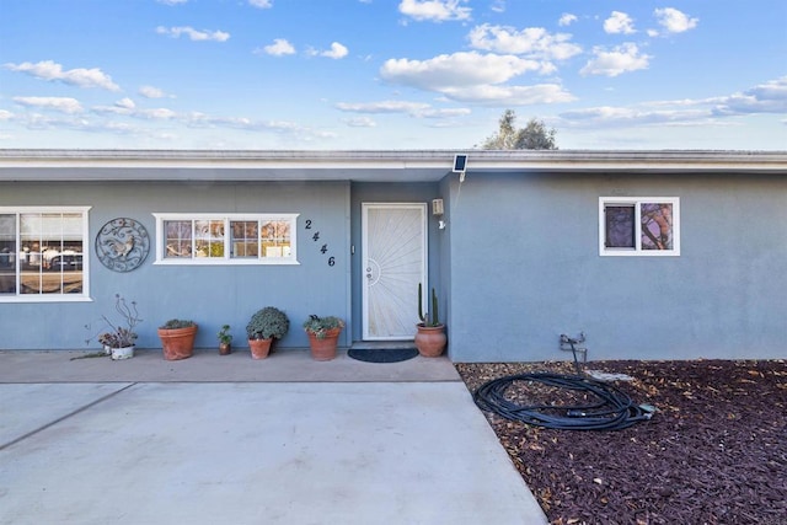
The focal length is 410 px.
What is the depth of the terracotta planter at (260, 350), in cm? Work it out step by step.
Endpoints: (248, 341), (272, 341)
Real span ≈ 33.5 cm
Apparent span = 272 - 248 = 24 px
Depth = focal length * real span / apparent span = 410 * 33.5 / 24 = 572.3 cm
